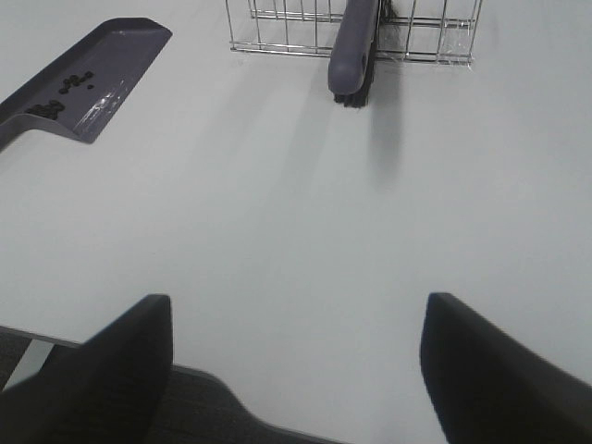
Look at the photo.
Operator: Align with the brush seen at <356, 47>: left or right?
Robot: right
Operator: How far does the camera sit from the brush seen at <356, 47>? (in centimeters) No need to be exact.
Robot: 35 cm
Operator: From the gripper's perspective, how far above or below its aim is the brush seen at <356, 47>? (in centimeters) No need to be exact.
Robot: up: 6 cm
